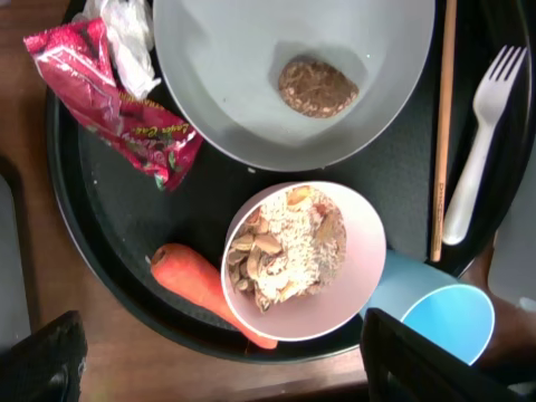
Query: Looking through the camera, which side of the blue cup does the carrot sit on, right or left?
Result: left
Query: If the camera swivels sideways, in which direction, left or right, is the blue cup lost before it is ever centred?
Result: left
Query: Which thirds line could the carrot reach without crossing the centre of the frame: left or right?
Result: left
